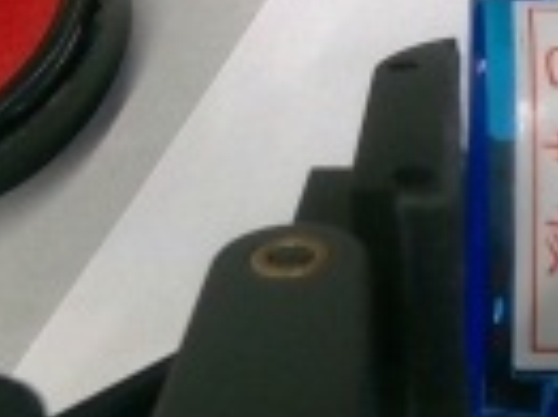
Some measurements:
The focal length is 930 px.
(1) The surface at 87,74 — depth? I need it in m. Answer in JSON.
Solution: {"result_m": 0.149}
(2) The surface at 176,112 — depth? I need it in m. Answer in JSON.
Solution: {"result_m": 0.153}
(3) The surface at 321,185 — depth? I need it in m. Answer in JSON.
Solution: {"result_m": 0.091}
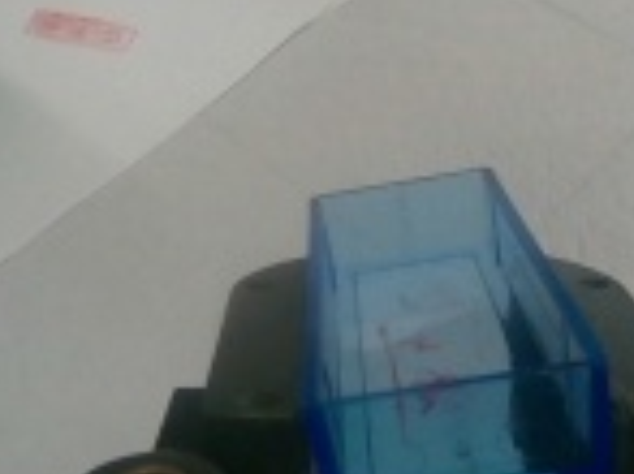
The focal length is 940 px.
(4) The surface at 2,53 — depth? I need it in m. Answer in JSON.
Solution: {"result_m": 0.280}
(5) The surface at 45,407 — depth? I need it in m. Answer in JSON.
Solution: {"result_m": 0.209}
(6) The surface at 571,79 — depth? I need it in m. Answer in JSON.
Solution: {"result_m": 0.246}
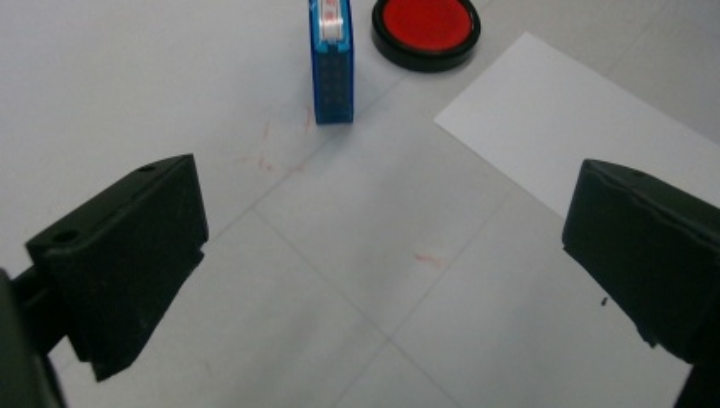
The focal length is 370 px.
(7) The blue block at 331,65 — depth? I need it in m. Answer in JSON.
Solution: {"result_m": 0.178}
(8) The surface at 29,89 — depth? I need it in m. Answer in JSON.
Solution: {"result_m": 0.209}
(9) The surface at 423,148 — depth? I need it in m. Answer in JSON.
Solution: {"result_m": 0.204}
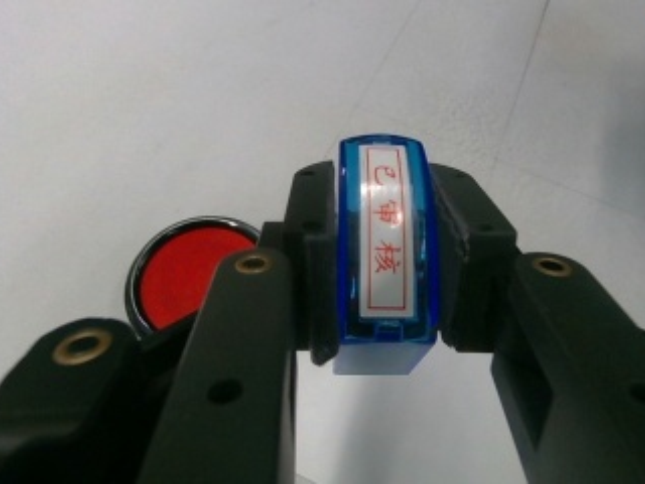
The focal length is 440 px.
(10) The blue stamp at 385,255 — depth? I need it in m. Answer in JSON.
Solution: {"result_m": 0.082}
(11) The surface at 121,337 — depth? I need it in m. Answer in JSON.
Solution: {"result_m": 0.063}
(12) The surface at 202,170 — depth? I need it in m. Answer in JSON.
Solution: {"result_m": 0.243}
